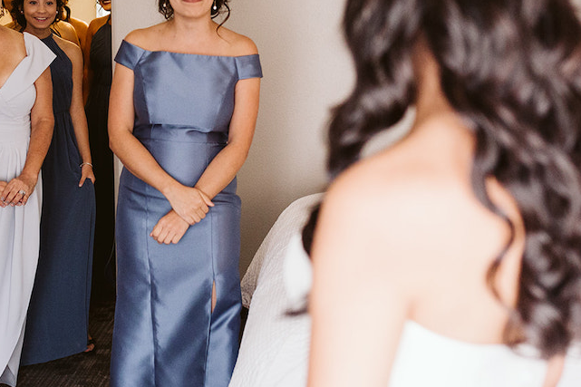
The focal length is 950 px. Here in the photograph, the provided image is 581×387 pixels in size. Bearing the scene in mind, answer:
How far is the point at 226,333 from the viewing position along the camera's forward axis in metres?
2.91

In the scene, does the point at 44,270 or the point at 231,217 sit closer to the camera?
the point at 231,217

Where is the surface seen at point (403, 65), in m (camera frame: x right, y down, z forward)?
(0.11, -0.12, 0.89)

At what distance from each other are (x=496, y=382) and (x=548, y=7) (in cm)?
41

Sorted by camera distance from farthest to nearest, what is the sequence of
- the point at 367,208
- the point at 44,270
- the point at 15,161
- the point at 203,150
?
the point at 44,270
the point at 15,161
the point at 203,150
the point at 367,208

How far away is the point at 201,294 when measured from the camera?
2.86 m

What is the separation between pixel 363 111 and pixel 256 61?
199cm

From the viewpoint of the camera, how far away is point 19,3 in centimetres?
431

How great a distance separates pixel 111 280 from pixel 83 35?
1.68m

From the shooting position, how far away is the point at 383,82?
2.96 feet

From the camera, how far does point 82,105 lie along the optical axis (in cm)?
409

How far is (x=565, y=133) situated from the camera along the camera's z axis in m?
0.92

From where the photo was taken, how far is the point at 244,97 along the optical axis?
285cm

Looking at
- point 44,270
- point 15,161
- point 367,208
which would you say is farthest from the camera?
point 44,270

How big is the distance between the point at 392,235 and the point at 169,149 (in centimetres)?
201

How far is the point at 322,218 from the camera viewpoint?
89 centimetres

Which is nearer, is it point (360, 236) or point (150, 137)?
point (360, 236)

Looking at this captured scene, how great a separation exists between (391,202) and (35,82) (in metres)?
2.84

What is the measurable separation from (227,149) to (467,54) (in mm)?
2011

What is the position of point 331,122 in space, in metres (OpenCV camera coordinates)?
(0.04, -0.07, 0.98)

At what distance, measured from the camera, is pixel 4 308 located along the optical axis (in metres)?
3.40

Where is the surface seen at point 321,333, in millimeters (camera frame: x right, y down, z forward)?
(29, 131, 896)

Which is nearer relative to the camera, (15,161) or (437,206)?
(437,206)
